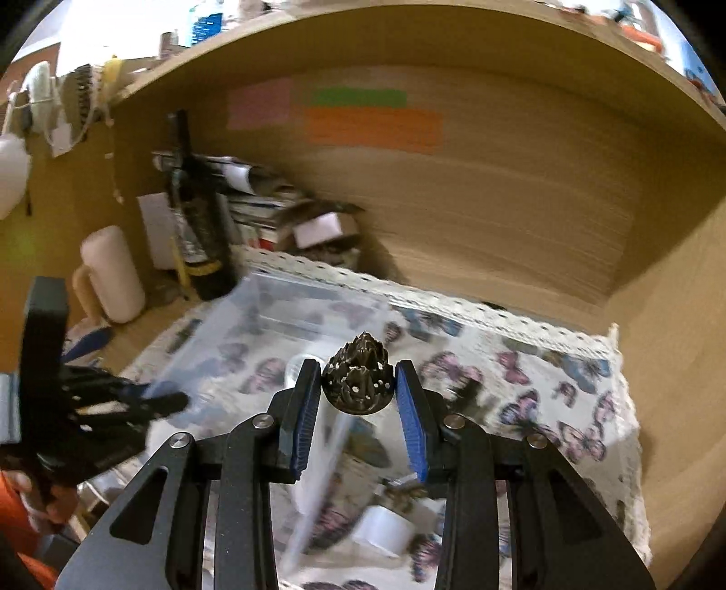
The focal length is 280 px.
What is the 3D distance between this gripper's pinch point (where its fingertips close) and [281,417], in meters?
0.053

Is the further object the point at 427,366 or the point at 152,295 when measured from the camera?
the point at 152,295

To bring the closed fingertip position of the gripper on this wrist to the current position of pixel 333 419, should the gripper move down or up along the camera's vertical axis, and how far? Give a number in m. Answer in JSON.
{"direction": "down", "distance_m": 0.075}

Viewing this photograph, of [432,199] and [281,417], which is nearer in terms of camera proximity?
[281,417]

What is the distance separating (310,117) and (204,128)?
261mm

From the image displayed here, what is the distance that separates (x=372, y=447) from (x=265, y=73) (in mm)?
546

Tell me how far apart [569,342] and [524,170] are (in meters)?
0.240

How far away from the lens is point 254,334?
33.2 centimetres

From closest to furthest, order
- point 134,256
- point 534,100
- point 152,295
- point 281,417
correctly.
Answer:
point 281,417 < point 534,100 < point 134,256 < point 152,295

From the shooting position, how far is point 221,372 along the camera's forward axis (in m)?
0.283

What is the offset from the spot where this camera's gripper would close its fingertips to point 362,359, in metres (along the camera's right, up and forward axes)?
(0.002, 0.012, -0.014)

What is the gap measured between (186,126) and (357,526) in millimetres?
473

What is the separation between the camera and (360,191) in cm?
40.8

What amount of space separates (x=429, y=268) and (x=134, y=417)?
1.389 feet

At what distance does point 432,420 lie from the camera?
7.8 centimetres

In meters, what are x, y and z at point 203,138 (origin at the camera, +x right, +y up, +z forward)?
(-0.319, 0.339, 0.449)

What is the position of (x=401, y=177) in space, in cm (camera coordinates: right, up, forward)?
(6.6, 17.7, 37.1)

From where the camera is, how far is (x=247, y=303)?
0.311 m

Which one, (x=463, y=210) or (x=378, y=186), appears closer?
(x=463, y=210)

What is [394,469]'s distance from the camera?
0.683 ft

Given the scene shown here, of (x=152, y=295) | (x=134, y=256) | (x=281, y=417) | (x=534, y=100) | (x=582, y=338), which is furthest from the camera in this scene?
(x=152, y=295)

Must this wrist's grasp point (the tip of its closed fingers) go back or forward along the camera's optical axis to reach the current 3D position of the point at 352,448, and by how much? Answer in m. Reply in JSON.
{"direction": "forward", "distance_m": 0.094}

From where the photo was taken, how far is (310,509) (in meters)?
0.176

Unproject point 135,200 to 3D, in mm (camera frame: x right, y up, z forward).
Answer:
(-379, 172, 347)

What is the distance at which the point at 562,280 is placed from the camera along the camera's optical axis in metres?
0.343

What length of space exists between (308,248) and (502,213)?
28.7 centimetres

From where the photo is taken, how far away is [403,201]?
0.392 m
